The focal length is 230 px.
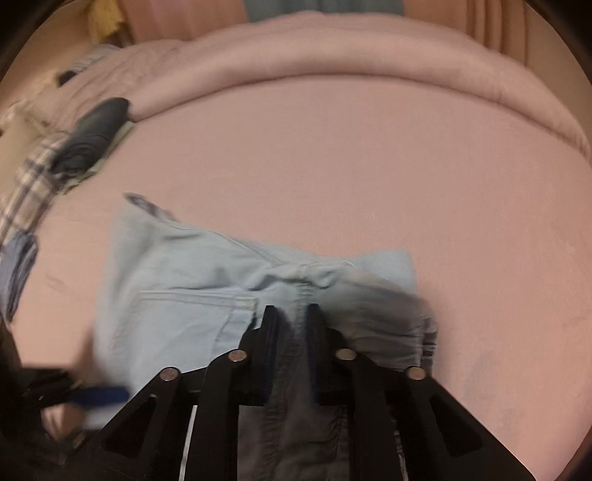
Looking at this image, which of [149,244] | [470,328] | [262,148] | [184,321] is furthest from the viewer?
[262,148]

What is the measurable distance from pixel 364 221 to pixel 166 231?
15.4cm

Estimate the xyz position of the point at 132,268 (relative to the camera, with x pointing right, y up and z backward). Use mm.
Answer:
(-142, -12, -161)

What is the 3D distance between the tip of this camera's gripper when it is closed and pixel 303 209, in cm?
8.0

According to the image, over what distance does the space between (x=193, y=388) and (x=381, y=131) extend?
0.827ft

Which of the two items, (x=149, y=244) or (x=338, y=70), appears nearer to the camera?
(x=149, y=244)

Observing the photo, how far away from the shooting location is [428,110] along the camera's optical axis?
0.683 feet

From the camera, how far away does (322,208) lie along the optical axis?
0.17 metres

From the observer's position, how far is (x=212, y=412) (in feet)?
0.16

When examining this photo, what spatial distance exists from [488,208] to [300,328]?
0.17 meters

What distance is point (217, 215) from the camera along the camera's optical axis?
18.4 cm

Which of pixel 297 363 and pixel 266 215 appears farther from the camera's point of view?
pixel 266 215

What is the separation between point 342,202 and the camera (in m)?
0.17

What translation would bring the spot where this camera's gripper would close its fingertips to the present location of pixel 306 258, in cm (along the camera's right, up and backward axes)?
(0.5, 3.4, -1.1)

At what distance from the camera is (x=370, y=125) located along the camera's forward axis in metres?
0.21

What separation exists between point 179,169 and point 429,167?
271mm

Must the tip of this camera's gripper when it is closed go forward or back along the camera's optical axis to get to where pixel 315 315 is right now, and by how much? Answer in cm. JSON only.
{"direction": "back", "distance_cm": 2.7}

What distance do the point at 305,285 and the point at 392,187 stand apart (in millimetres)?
105

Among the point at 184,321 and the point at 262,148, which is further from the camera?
the point at 262,148

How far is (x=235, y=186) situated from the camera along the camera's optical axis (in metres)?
0.20

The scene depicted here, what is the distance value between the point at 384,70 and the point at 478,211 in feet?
0.79

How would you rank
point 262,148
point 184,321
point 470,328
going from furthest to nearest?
1. point 262,148
2. point 184,321
3. point 470,328

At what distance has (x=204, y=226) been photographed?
180mm

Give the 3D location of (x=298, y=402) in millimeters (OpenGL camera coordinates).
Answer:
(1, -74, -96)

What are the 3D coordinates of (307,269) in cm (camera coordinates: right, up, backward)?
(0.6, -0.9, -12.7)

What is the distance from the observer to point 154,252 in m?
0.16

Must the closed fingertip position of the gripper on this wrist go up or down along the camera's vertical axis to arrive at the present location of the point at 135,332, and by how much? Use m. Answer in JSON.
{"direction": "down", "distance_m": 0.024}
